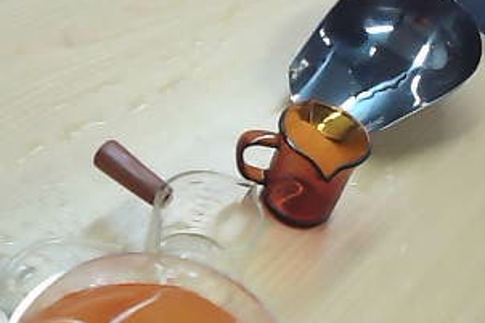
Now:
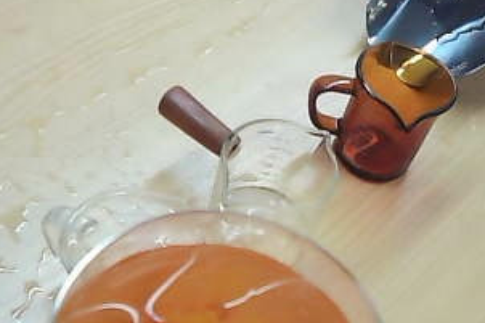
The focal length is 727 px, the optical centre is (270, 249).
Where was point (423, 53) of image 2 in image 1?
[340, 111]
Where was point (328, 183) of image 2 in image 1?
[255, 230]
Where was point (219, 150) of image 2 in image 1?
[152, 199]
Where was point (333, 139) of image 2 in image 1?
[259, 188]
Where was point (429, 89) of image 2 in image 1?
[348, 142]
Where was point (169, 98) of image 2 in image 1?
[104, 152]
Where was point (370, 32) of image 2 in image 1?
[292, 91]
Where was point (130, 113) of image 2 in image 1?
[66, 165]
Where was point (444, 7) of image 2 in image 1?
[361, 67]
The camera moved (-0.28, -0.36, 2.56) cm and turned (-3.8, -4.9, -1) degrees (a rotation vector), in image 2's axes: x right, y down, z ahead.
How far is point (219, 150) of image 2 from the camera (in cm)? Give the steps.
Same point in image 1: (152, 199)
Lens distortion: small
With the camera's turn undone = (152, 199) rotated by (3.8, 4.9, 1) degrees = (216, 149)
Parallax in x = 216 - 219 = -3 px, too small to triangulate
Depth by eye ≈ 38.1 cm
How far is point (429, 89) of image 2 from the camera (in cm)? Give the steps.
Same point in image 1: (348, 142)
Lens distortion: small
With the camera's turn undone = (348, 142) rotated by (3.8, 4.9, 1) degrees = (415, 92)
Parallax in x = 415 - 429 = -14 px
Pixels from centre = 415 - 270 = 145 px
Depth = (focal length × move right - pixels from centre × move ahead) / parallax = (727 × (-0.28) - 145 × 2.56) / (-14) = (-203.56 - 371.2) / (-14) = -574.76 / (-14) = 41.1 cm
